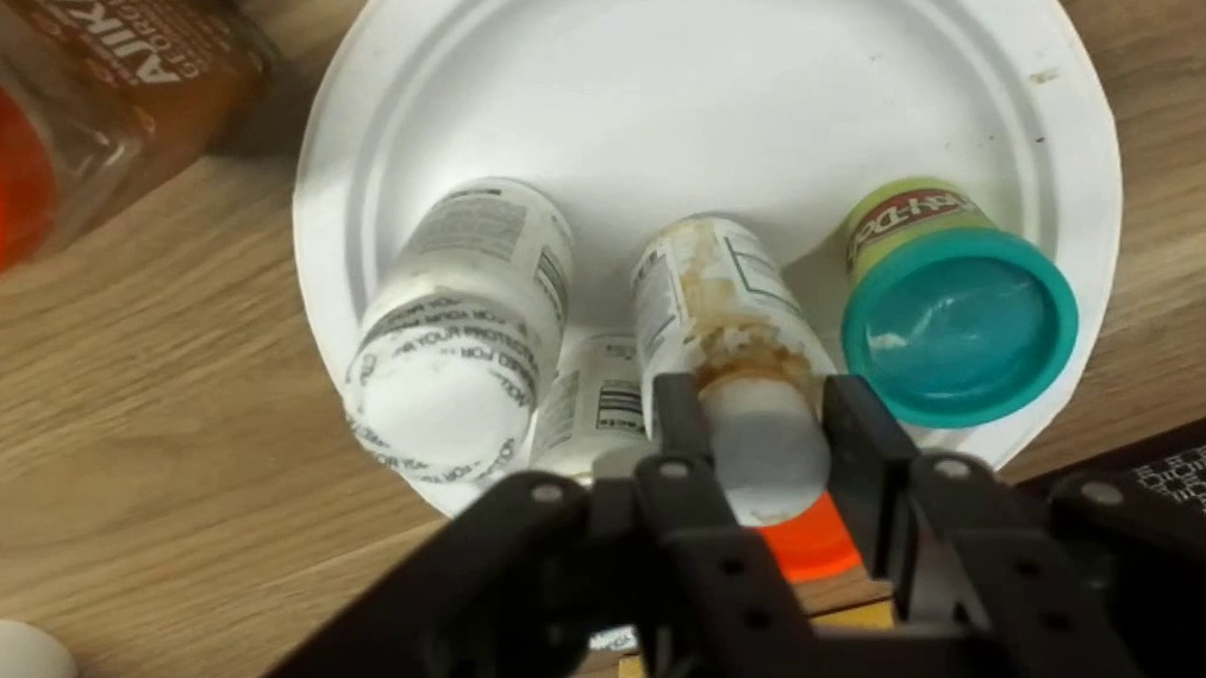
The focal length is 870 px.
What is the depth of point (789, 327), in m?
0.184
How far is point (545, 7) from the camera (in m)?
0.216
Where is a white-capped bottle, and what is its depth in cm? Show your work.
Pixel: (455, 363)
Opposite edges: (379, 290), (555, 372)
Apparent span = √((555 - 379)² + (372 - 290)²) = 194 px
True span ≈ 4.3 cm
Distance = focal length · true span / apparent span = 870 · 4.3 / 194 = 19.3 cm
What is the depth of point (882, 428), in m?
0.142
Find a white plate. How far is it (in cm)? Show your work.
Pixel: (673, 48)
Opposite edges: (318, 97), (1121, 193)
Apparent span = √((1121 - 318)² + (193 - 97)²) = 809 px
True span ≈ 20.1 cm
Distance = focal length · true span / apparent span = 870 · 20.1 / 809 = 21.6 cm
